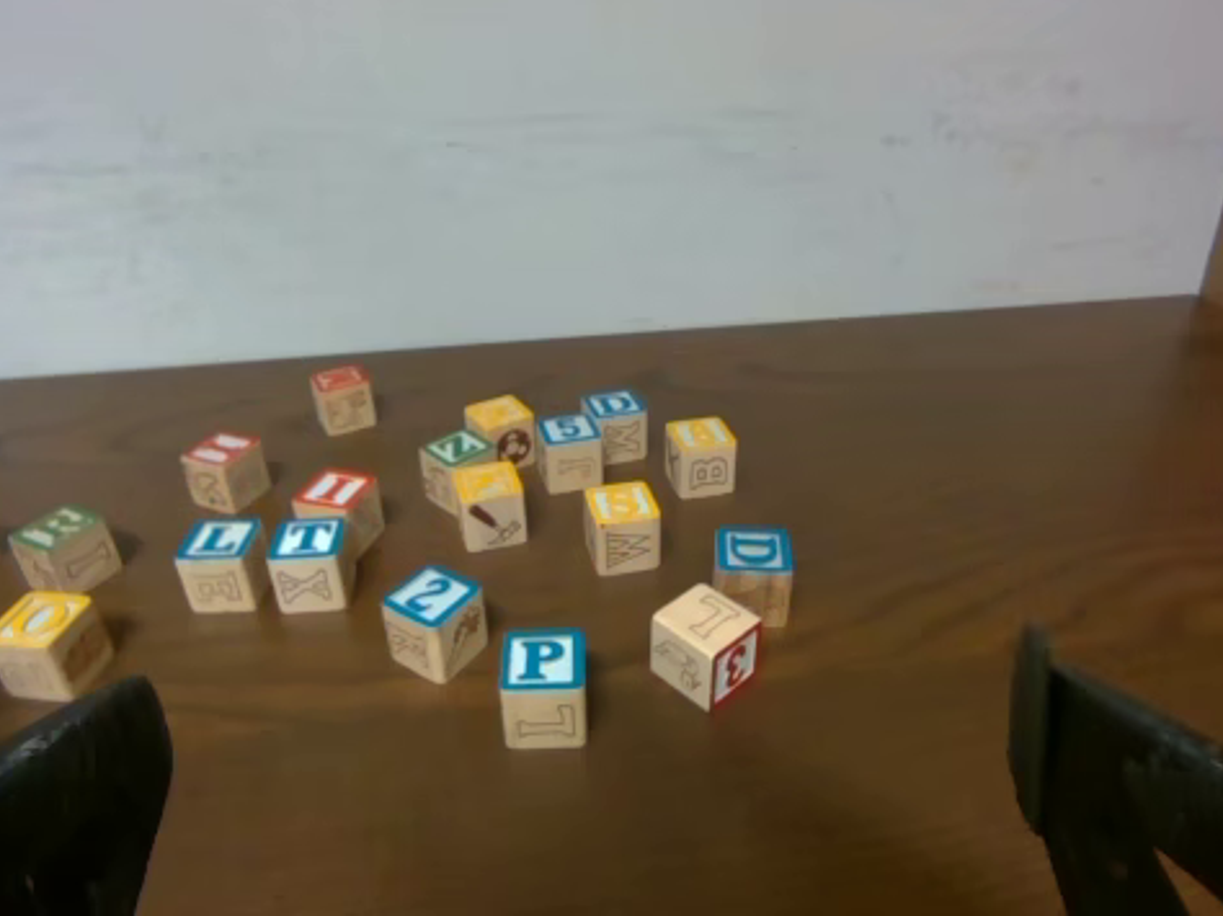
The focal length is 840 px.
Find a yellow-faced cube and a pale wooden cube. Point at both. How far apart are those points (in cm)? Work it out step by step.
Yellow-faced cube: pixel (623, 507), depth: about 38.1 cm
Pale wooden cube: pixel (50, 648), depth: about 31.3 cm
Offset across the image: about 22.4 cm
Depth offset = 38.1 - 31.3 = 6.8 cm
Distance = sqrt(offset across the image^2 + depth offset^2) = sqrt(22.4^2 + 6.8^2) = 23.4 cm
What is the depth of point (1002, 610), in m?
0.36
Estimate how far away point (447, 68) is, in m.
0.53
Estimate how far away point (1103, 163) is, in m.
0.61
